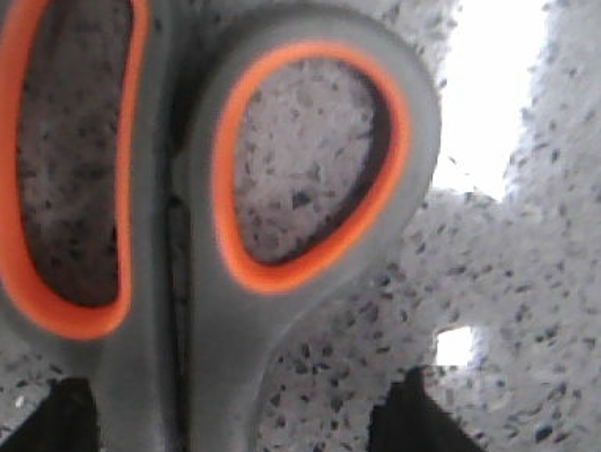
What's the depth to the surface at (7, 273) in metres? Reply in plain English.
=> The photo places the surface at (7, 273) at a depth of 0.132 m.
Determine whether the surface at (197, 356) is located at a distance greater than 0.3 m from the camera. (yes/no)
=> no
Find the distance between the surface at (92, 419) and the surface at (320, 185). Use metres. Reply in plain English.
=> The surface at (92, 419) and the surface at (320, 185) sit about 0.056 m from each other.
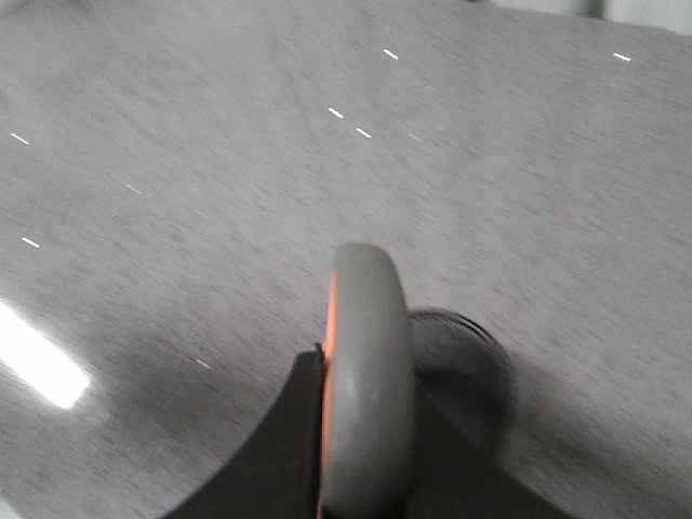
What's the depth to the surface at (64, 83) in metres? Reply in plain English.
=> The photo places the surface at (64, 83) at a depth of 0.679 m.
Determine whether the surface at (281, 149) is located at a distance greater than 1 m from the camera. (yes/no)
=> no
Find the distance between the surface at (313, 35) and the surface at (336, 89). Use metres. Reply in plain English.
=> The surface at (313, 35) and the surface at (336, 89) sit about 0.105 m from each other.
